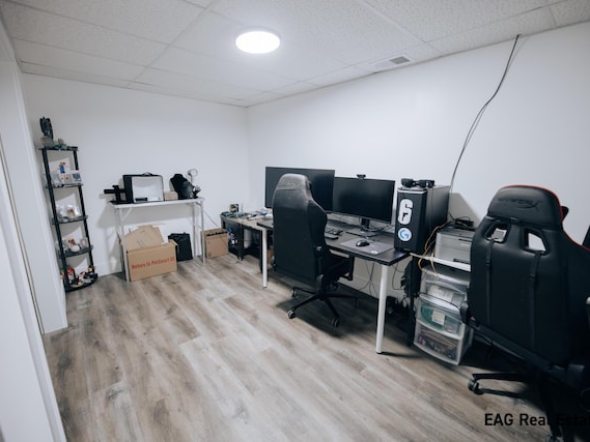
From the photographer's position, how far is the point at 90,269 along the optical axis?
321cm

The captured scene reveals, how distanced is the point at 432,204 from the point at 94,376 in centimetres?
265

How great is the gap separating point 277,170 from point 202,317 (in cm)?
186

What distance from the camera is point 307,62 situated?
7.56 feet

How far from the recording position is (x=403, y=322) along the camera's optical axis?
2390mm

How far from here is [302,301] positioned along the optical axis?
8.87ft

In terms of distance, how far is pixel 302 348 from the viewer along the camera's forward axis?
2.10 meters

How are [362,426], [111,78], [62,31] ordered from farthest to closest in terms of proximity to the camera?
[111,78] > [62,31] > [362,426]

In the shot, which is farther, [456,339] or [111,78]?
[111,78]

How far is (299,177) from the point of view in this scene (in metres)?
2.14

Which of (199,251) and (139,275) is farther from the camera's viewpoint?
(199,251)

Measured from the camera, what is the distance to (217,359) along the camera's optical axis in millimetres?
1992

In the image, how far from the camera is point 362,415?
1551mm

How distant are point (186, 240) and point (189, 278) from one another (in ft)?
2.35

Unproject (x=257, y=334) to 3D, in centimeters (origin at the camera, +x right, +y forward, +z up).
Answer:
(-31, 226, -95)

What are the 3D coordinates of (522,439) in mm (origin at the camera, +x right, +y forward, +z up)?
(1199, 1401, -1155)

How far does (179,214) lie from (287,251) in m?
2.31

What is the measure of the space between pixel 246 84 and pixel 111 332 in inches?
107

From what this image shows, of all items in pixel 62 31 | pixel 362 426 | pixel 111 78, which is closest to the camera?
pixel 362 426

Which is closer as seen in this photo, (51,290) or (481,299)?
(481,299)

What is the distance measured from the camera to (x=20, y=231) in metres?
2.12

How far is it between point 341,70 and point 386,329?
2.39 m

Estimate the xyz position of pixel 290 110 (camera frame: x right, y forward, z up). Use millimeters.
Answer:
(-52, 3563, 1458)
